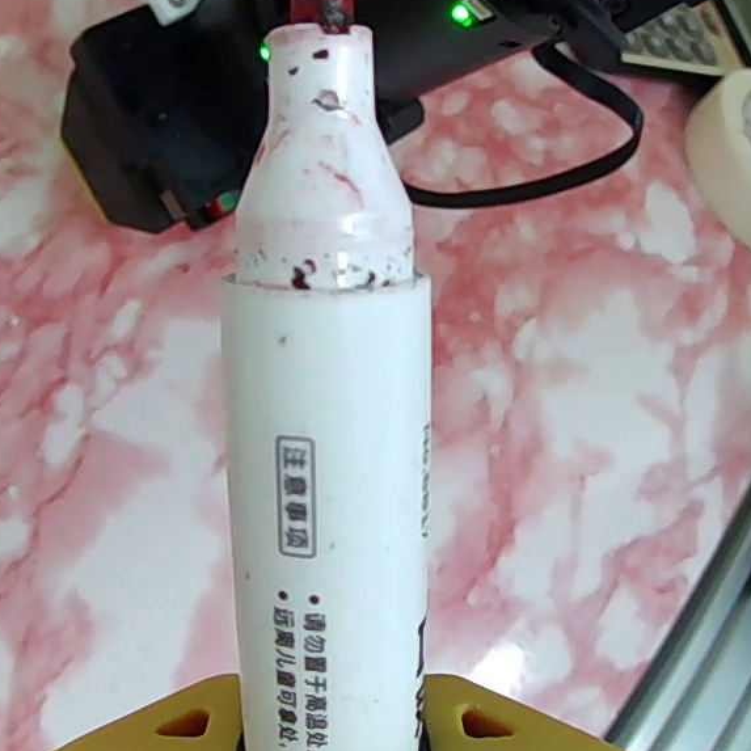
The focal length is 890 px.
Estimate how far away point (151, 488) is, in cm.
28.8
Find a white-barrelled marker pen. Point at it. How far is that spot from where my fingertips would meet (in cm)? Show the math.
Where the fingertips would meet: pixel (286, 685), depth ≈ 9.2 cm
White-barrelled marker pen: pixel (327, 494), depth ≈ 6.3 cm
Forward = object depth - fingertip depth = 6.3 - 9.2 = -2.9 cm
Right of the fingertips ≈ 0.5 cm
Down from the fingertips ≈ -3.0 cm
Distance = √(forward² + right² + down²) = √((-2.9)² + 0.5² + (-3.0)²) = 4.2 cm
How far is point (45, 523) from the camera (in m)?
0.270
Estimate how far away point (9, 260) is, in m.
0.308
